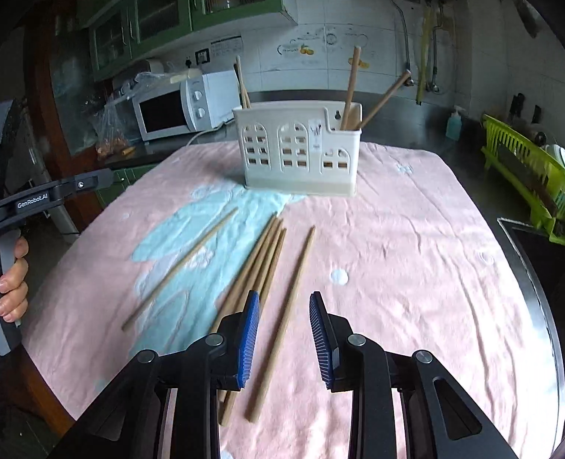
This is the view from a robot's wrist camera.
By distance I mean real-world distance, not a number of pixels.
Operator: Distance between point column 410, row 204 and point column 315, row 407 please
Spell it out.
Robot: Thirteen inches.
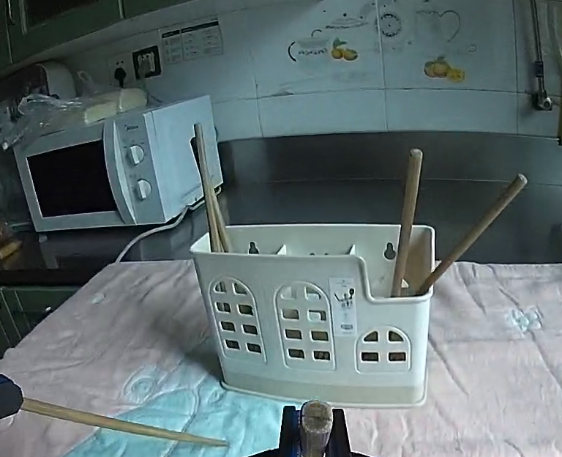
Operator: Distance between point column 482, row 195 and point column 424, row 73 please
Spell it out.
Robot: Thirteen inches.
